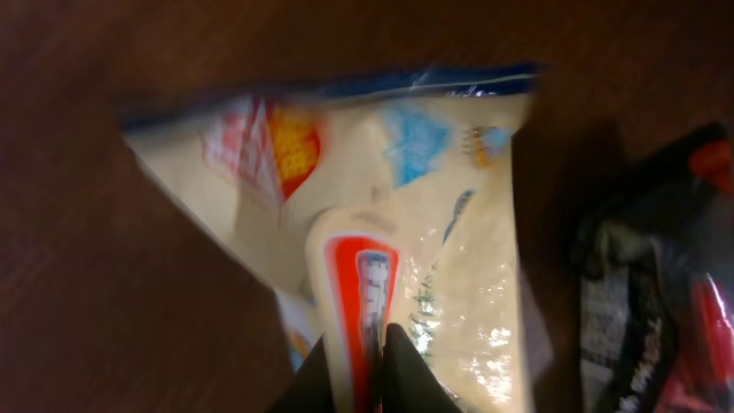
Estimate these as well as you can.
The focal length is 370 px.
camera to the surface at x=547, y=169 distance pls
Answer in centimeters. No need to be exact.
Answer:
Somewhere near 15 cm.
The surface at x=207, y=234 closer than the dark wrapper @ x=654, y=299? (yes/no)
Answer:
No.
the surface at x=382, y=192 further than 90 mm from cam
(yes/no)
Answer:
Yes.
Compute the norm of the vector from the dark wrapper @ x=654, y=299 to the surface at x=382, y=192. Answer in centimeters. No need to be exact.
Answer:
My estimate is 10 cm.
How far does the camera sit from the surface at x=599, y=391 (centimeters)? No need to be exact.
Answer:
13 cm or so.
